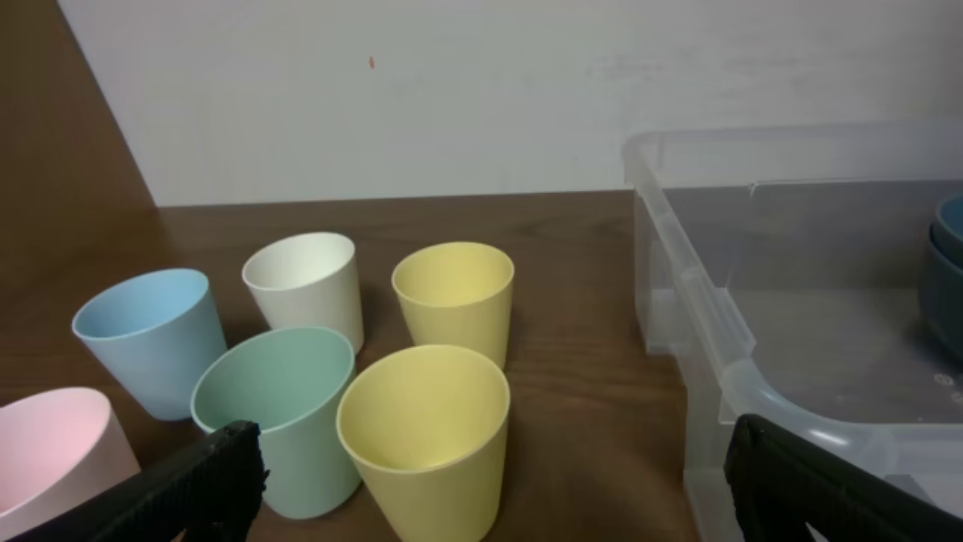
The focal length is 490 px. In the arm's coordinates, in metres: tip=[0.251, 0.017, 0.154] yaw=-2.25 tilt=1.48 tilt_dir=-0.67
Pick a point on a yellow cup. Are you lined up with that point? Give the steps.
Yellow cup: pixel (423, 408)
Spot straight below the gripper: below the picture
Error right in the picture ~ -0.038 m
Error up in the picture ~ 0.117 m
Picture right, in the arm's axes = (cos(yaw), sin(yaw)) = (cos(-2.25), sin(-2.25)) = (-0.628, -0.778)
Picture up, in the arm's axes = (-sin(yaw), cos(yaw)) = (0.778, -0.628)
Move = error right * picture right + error up * picture up = -0.038 * (-0.628, -0.778) + 0.117 * (0.778, -0.628) = (0.115, -0.044) m
Target = tip + move = (0.251, 0.017) + (0.115, -0.044) = (0.366, -0.027) m
Length of the move = sqrt(0.115**2 + (-0.044)**2) = 0.123 m
Lined up (within 0.02 m)? 0.123 >= 0.02, so no
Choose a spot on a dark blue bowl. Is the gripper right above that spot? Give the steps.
Dark blue bowl: pixel (941, 277)
Spot straight below the gripper: below the picture
Error right in the picture ~ 0.262 m
Error up in the picture ~ 0.177 m
Picture right, in the arm's axes = (cos(yaw), sin(yaw)) = (cos(-2.25), sin(-2.25)) = (-0.628, -0.778)
Picture up, in the arm's axes = (-sin(yaw), cos(yaw)) = (0.778, -0.628)
Move = error right * picture right + error up * picture up = 0.262 * (-0.628, -0.778) + 0.177 * (0.778, -0.628) = (-0.027, -0.315) m
Target = tip + move = (0.251, 0.017) + (-0.027, -0.315) = (0.224, -0.298) m
Length of the move = sqrt((-0.027)**2 + (-0.315)**2) = 0.316 m
Lined up (within 0.02 m)? 0.316 >= 0.02, so no
